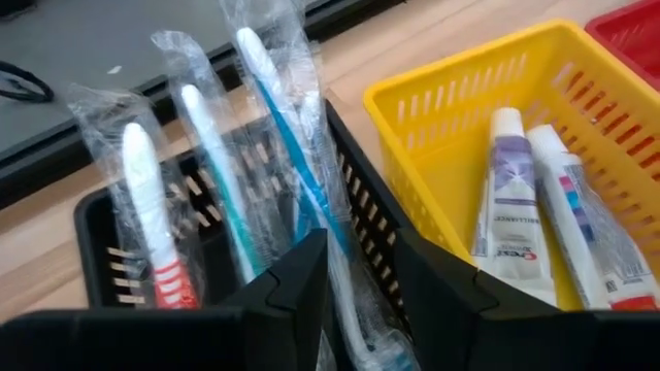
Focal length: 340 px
Prompt: Straight-line distance, gripper fingertips to the white toothpaste tube at pixel (613, 277) (centimeters)?
Response: roughly 12.4 centimetres

Prompt: Straight-line distance, gripper fingertips to the yellow basket at pixel (543, 71) (centimeters)?
Response: roughly 14.4 centimetres

Prompt: Straight-line distance, gripper fingertips to the white cap at pixel (505, 119) (centimeters)?
Response: roughly 12.2 centimetres

Prompt: Straight-line distance, gripper fingertips to the red basket at pixel (624, 30) (centimeters)?
Response: roughly 18.2 centimetres

Prompt: Straight-line distance, gripper fingertips to the toothbrush at pixel (157, 231) (centimeters)?
Response: roughly 6.7 centimetres

